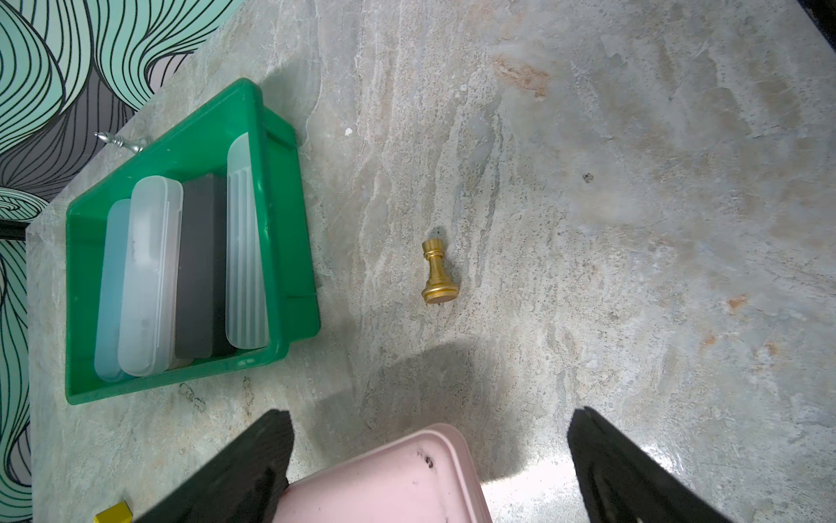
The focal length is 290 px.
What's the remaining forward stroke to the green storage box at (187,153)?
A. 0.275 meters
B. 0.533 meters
A
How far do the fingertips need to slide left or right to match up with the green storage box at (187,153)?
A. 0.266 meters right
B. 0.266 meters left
B
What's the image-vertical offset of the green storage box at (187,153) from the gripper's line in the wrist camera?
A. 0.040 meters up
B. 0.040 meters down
A
